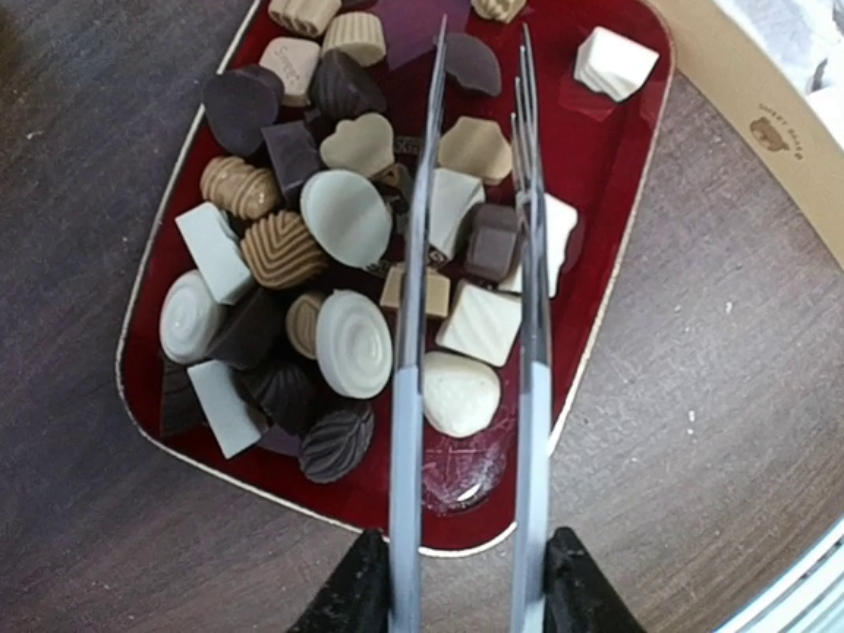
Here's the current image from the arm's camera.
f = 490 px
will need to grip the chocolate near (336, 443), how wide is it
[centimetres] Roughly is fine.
roughly 2 centimetres

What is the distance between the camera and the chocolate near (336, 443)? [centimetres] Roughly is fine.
The chocolate near (336, 443) sits about 17 centimetres away.

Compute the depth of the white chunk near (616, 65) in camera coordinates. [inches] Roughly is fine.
7 inches.

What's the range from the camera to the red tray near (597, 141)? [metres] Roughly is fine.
Looks like 0.19 metres.

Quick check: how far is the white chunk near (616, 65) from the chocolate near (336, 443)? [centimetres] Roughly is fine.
Close to 17 centimetres.

